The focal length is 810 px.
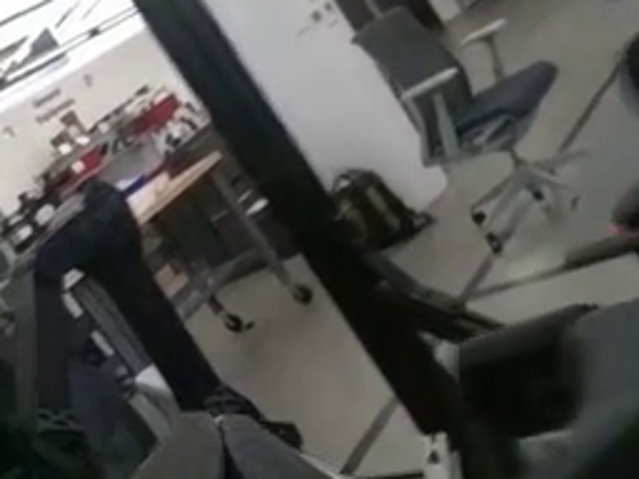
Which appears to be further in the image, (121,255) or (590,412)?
(121,255)

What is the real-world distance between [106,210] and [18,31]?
13.716 feet

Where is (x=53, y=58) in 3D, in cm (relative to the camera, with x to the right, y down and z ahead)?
(-154.4, -106.5, 464.2)

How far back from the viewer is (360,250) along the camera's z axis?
63.9cm

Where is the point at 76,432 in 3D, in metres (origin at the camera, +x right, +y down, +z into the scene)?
(-0.211, 0.169, 0.678)

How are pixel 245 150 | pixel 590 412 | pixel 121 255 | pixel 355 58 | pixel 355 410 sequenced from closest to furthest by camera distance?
pixel 590 412, pixel 245 150, pixel 121 255, pixel 355 410, pixel 355 58

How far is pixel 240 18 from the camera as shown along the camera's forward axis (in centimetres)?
487.3

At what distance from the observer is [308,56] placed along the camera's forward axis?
193.84 inches

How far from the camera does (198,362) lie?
2.762 feet

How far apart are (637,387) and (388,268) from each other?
49.7 cm

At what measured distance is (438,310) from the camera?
0.639 metres

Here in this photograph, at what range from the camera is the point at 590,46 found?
16.427 feet

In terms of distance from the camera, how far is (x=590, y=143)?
434.8 cm

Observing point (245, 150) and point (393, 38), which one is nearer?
point (245, 150)

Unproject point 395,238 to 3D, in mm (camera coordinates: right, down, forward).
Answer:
(412, 1, 4885)

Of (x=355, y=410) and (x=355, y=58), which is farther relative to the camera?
(x=355, y=58)

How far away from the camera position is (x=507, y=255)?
384.8cm

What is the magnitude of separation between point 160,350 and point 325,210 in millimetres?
290

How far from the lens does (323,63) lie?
194.16 inches

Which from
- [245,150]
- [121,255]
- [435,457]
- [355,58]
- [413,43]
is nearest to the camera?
[245,150]

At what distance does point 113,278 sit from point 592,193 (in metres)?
3.344

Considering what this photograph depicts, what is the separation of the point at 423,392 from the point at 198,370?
0.887 ft

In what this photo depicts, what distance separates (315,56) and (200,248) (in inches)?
53.86
